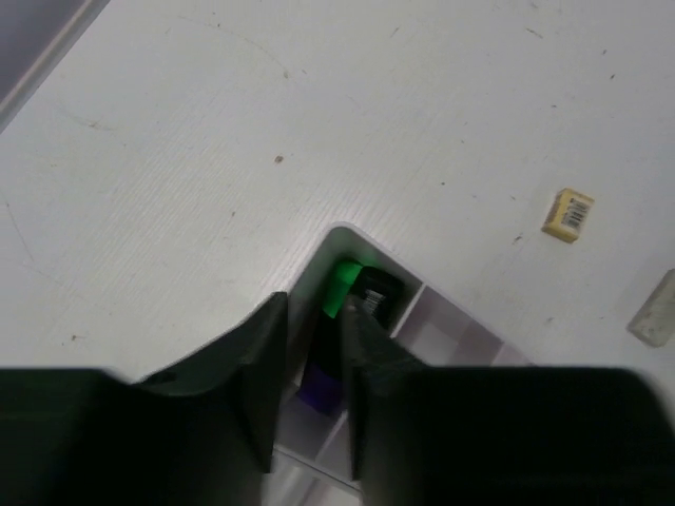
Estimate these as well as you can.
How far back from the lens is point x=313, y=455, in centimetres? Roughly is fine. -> Estimated at 18 cm.
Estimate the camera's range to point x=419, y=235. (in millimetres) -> 306 mm or so.
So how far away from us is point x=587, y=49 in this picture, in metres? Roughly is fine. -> Depth: 0.32 m.
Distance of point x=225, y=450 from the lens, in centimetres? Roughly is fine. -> Roughly 7 cm from the viewpoint.
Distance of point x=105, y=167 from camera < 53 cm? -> Yes.
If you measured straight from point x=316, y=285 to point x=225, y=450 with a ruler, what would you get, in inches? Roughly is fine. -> Around 6 in.
